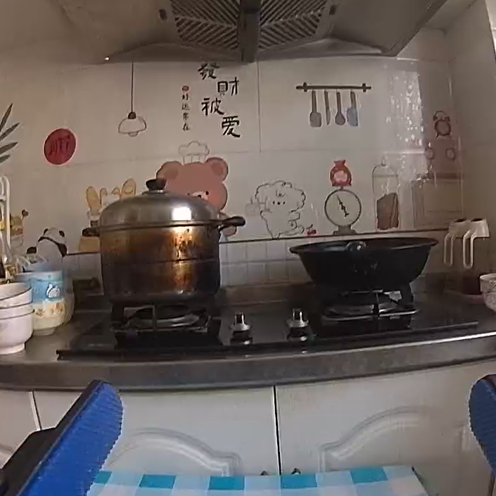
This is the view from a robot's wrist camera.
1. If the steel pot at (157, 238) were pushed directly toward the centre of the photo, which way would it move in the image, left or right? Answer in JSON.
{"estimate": "right"}
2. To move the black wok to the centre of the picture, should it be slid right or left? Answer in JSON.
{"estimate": "left"}
